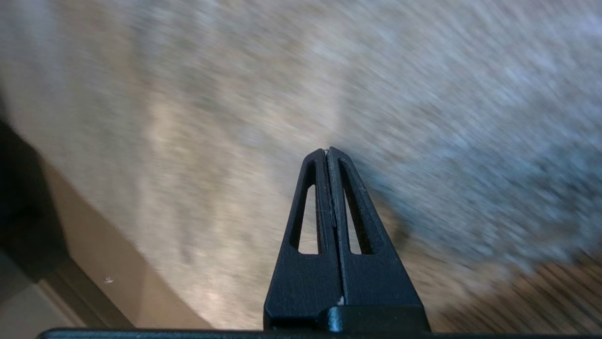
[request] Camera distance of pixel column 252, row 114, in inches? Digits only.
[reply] 5.9
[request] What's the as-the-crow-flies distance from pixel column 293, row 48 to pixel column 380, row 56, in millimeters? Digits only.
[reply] 36
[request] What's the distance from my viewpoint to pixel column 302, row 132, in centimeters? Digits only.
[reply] 13.8
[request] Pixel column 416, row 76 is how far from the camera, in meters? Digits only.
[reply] 0.100
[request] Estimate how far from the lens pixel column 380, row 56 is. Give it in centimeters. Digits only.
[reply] 10.3
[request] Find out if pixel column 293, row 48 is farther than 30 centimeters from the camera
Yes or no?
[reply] no
